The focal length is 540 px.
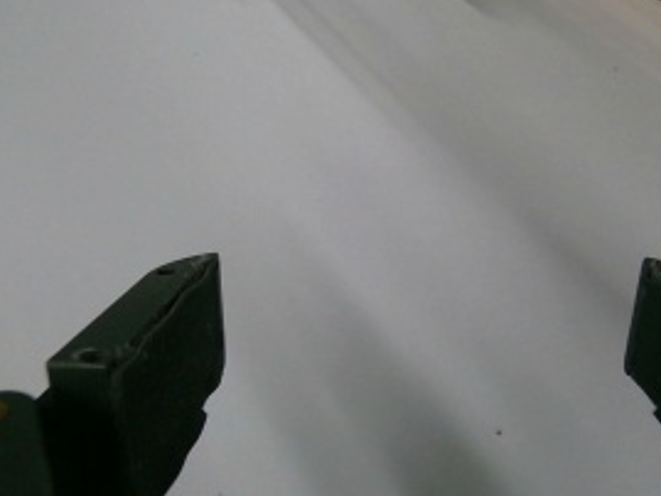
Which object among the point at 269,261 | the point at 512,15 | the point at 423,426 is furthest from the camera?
the point at 512,15

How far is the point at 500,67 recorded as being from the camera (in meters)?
0.201

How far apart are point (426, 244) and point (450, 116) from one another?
5.3 centimetres

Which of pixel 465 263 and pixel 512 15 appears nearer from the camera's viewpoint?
pixel 465 263

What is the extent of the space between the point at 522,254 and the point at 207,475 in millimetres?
115

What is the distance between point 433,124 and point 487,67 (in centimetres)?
3.4

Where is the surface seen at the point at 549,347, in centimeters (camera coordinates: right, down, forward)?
(6.5, 2.9, 15.4)

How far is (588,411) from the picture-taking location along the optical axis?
14.4 centimetres

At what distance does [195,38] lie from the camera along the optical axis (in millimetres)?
233

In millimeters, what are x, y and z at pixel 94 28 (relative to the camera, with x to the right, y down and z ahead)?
(-105, -99, 246)

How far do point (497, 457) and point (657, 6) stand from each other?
189 mm

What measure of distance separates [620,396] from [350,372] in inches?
3.05

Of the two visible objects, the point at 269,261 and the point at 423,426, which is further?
the point at 269,261

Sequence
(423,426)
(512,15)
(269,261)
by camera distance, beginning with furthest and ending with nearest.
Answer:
(512,15) > (269,261) > (423,426)

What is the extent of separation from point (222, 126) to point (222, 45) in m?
0.043

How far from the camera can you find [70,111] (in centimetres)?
22.6

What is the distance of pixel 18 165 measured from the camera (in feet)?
0.714

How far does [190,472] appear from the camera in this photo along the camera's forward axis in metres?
0.156

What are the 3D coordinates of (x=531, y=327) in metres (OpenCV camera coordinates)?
(0.061, 0.024, 0.157)

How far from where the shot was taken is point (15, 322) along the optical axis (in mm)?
187

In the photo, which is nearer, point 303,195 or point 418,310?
point 418,310

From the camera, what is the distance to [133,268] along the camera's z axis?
0.617ft

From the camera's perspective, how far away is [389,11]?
0.223 m
